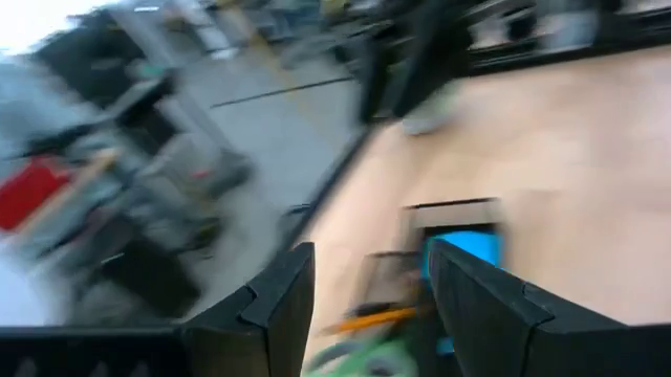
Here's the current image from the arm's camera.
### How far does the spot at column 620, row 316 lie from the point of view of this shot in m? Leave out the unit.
0.290

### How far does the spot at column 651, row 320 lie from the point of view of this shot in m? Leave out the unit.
0.278

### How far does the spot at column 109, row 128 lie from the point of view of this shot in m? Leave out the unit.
2.021

